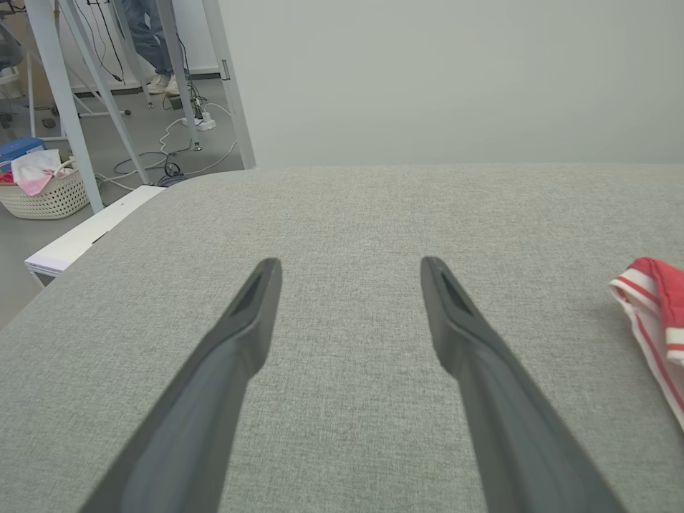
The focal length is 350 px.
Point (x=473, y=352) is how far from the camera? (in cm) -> about 7.4cm
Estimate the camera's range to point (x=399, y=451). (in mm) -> about 176mm
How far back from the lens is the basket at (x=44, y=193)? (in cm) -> about 108.6cm
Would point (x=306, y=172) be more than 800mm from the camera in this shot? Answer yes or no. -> no
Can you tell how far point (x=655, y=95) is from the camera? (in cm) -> about 54.5cm
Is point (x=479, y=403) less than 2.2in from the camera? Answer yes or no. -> no
